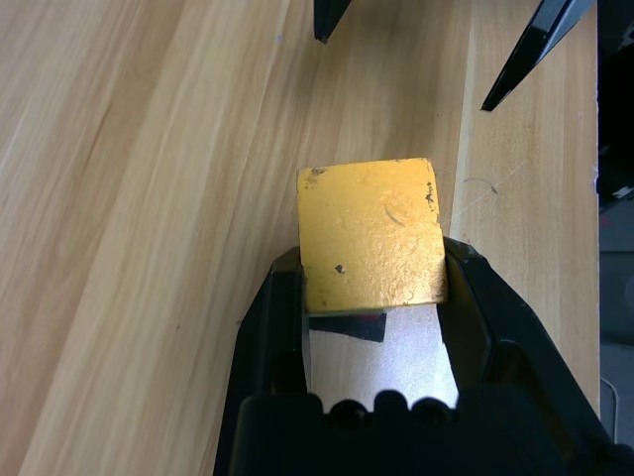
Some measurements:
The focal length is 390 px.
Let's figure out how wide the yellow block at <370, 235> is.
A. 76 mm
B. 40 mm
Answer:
B
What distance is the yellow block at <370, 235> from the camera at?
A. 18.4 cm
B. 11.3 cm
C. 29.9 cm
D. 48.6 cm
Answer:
B
